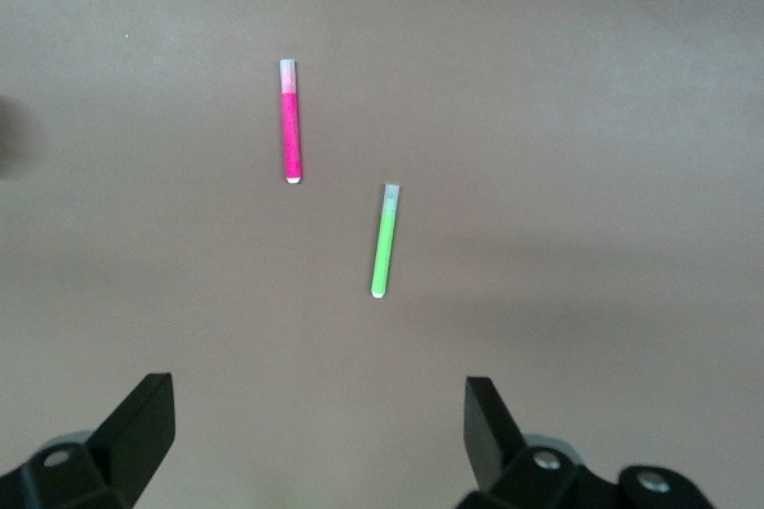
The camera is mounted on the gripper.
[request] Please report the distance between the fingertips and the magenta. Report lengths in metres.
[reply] About 0.413 meters.
